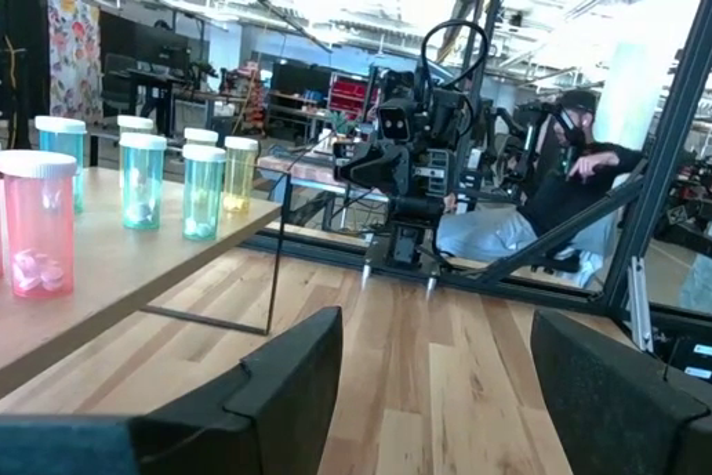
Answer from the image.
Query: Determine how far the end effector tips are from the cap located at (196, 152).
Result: Approximately 0.246 metres.
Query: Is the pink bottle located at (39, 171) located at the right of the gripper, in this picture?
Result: No
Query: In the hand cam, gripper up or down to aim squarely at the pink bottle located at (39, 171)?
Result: Go up.
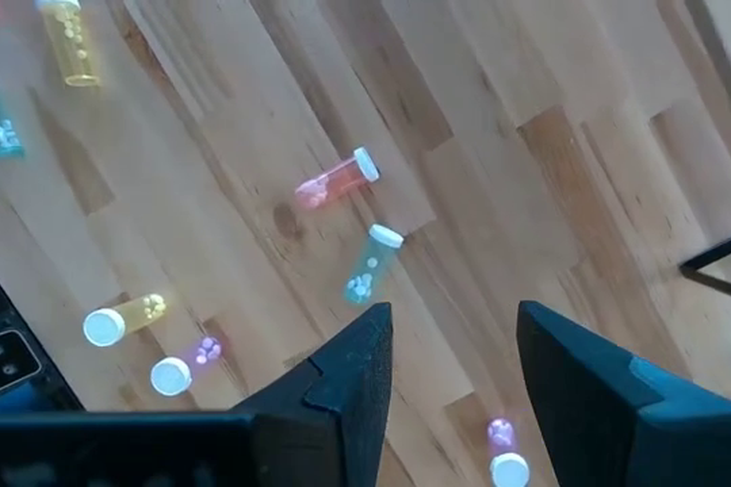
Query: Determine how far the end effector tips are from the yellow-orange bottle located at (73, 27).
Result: Approximately 0.412 metres.
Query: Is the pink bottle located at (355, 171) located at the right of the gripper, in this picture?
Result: No
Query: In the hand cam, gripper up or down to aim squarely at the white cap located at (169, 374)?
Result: Go down.
